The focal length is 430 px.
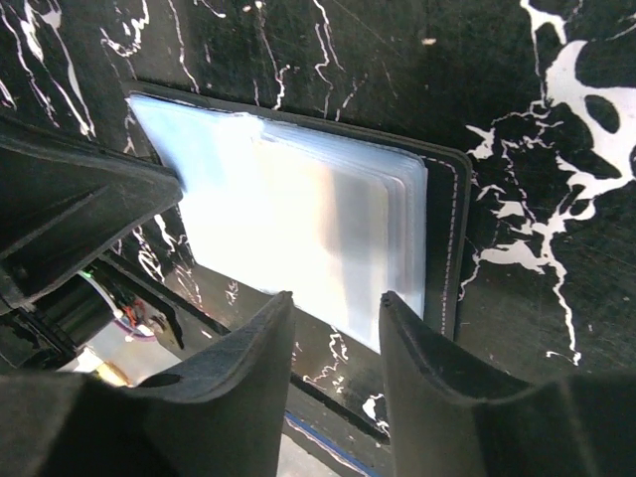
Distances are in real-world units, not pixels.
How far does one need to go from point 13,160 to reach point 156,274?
0.662 ft

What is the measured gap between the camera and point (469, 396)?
0.061 m

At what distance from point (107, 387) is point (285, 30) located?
0.381 ft

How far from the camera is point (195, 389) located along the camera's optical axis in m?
0.068

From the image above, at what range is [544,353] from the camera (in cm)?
14.5

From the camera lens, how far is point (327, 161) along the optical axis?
13.8cm

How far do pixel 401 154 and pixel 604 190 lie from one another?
0.053 metres

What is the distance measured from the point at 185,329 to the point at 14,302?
0.243m

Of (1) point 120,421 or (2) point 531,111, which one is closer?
(1) point 120,421

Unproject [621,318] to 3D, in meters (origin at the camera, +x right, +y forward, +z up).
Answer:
(0.088, 0.118, -0.023)

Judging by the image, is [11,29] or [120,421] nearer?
[120,421]

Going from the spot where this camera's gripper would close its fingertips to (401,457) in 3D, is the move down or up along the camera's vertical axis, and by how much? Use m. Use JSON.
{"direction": "down", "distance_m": 0.029}

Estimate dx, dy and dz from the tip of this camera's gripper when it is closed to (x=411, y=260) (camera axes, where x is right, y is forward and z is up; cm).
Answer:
(2.6, -0.5, 1.3)

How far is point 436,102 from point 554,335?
0.282 feet

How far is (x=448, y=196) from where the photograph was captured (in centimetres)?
12.4

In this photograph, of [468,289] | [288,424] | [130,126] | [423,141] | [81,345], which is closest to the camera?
[423,141]

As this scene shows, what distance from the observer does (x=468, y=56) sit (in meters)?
0.100

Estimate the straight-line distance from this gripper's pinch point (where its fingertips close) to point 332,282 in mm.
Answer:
28

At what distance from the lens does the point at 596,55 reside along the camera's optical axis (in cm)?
8.5

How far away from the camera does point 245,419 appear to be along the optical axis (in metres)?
0.077

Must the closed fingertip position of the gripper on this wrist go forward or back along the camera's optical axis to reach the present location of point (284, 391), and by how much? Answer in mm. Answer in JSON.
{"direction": "back", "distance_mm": 22}

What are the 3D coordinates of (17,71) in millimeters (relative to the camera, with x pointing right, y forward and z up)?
(-175, 259, 98)

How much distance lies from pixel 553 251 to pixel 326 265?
84 millimetres

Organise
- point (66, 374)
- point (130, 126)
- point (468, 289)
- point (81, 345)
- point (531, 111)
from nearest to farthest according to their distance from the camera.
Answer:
1. point (66, 374)
2. point (531, 111)
3. point (468, 289)
4. point (130, 126)
5. point (81, 345)

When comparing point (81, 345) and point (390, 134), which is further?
point (81, 345)

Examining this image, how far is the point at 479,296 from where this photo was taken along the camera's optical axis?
0.483ft

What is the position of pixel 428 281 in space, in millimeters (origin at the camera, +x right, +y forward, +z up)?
(40, 153, -15)
